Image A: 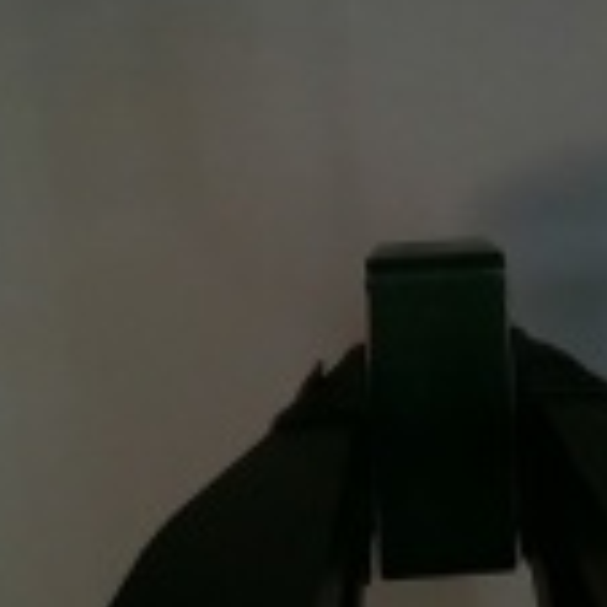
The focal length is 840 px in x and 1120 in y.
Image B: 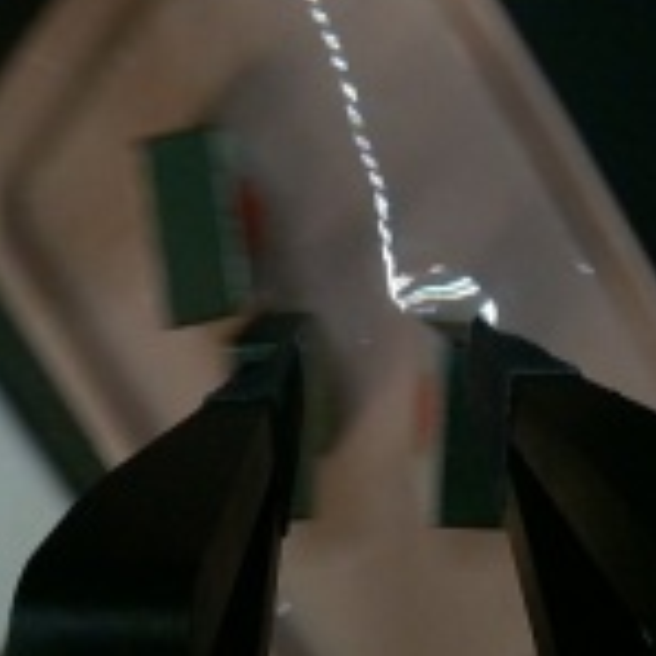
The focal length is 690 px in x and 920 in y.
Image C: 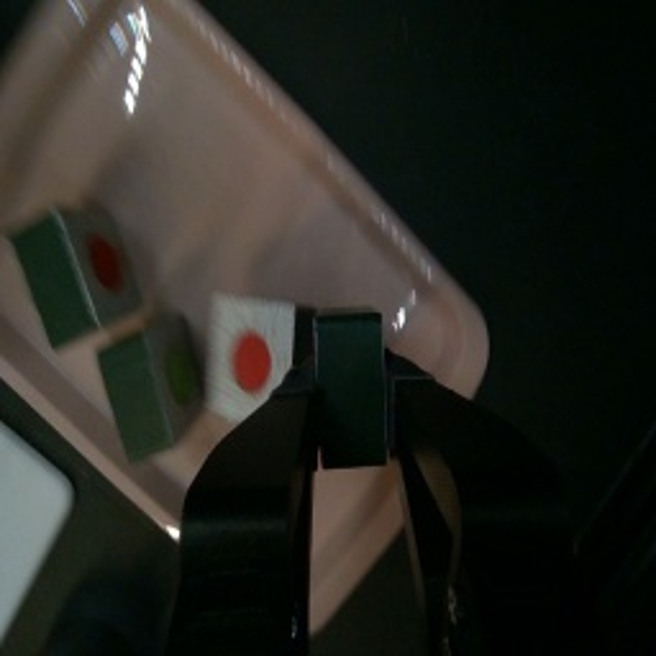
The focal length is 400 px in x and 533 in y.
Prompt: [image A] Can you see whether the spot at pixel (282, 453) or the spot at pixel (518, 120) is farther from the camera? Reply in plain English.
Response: Out of the spot at pixel (282, 453) and the spot at pixel (518, 120), the one further from the camera is the spot at pixel (518, 120).

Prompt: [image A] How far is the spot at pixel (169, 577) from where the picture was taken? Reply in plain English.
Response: The camera sees the spot at pixel (169, 577) at a depth of 82 millimetres.

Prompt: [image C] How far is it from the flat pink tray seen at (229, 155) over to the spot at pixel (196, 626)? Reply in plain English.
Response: The estimated distance from the spot at pixel (196, 626) to the flat pink tray seen at (229, 155) is 152 millimetres.

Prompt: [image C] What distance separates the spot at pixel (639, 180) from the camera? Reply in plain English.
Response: The spot at pixel (639, 180) lies at roughly 189 millimetres from the camera.

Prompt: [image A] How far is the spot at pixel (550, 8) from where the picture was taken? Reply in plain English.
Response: The distance between the camera and the spot at pixel (550, 8) comes out to 184 millimetres.

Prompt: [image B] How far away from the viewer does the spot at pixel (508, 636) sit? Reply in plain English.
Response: Seen from the camera, the spot at pixel (508, 636) lies at a depth of 240 millimetres.

